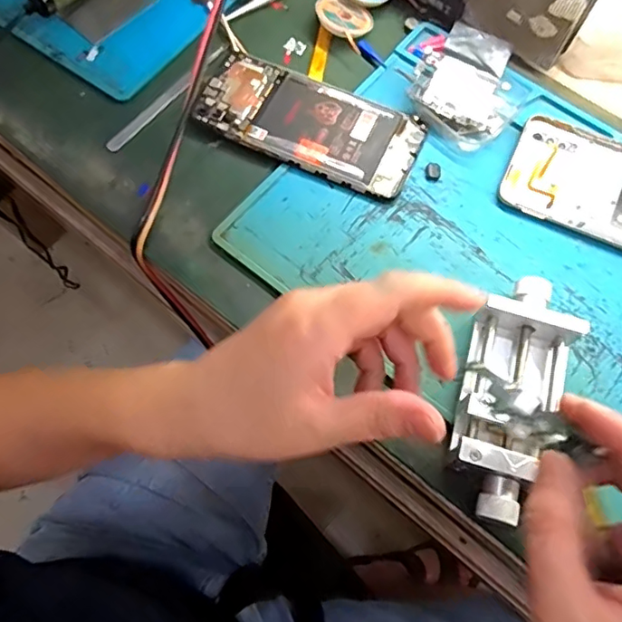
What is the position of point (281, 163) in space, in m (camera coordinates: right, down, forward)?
(-0.021, -0.102, 0.377)

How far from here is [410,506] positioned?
451mm

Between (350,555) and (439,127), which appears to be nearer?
(439,127)

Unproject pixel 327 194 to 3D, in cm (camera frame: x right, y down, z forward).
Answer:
(1.1, -8.0, 37.1)

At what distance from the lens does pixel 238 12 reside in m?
0.427

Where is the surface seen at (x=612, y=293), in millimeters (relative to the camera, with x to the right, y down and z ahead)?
(193, -11, 348)

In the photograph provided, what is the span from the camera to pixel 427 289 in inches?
9.34

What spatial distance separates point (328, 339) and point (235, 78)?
25.1 cm

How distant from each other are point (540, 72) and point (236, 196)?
0.252 m

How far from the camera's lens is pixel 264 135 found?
38.0 centimetres

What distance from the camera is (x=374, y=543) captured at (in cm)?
99.5

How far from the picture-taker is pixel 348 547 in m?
0.996

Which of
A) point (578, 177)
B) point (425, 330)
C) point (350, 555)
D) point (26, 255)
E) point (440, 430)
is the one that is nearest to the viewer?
point (440, 430)

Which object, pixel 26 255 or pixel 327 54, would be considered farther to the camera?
pixel 26 255

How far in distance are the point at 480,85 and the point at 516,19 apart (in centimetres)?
6.8

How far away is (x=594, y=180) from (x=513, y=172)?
5.5 cm

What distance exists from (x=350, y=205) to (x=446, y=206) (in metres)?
0.065

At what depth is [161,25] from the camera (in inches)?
16.62

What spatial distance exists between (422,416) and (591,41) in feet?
1.140

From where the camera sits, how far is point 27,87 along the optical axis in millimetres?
401

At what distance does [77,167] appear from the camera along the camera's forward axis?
0.374 m

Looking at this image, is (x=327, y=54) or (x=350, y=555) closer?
(x=327, y=54)

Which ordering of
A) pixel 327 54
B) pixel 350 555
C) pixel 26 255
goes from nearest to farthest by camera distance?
pixel 327 54, pixel 350 555, pixel 26 255
